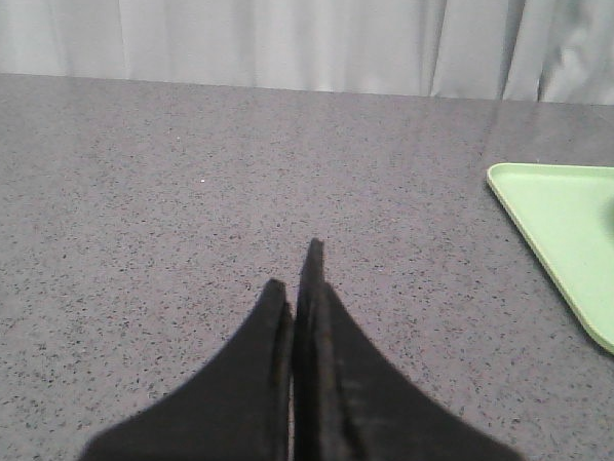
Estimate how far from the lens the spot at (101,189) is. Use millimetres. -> approximately 479 mm
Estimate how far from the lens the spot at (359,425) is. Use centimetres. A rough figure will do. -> approximately 6 cm
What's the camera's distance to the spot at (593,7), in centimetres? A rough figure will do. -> approximately 68 cm
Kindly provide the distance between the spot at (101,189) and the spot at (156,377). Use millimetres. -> approximately 236 mm
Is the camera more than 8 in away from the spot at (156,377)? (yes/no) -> yes
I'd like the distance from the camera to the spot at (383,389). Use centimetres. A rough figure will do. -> approximately 7 cm
